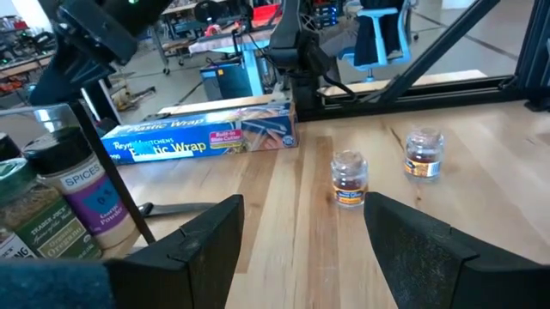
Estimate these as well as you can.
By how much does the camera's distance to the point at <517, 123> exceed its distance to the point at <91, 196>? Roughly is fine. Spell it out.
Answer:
one hundred sixty-three millimetres
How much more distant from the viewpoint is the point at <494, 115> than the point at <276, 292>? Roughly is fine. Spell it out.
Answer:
one hundred eighty-five millimetres
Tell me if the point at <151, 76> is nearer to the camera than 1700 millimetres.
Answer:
no
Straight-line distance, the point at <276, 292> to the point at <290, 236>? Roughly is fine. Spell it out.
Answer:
sixty-four millimetres
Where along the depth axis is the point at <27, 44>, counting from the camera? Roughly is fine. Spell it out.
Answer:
three thousand one hundred three millimetres
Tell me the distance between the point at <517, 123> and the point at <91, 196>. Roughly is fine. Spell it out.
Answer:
five hundred forty millimetres
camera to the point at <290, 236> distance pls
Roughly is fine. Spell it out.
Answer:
two hundred ninety-six millimetres
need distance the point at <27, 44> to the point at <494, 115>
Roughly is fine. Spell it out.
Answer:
four thousand three hundred five millimetres
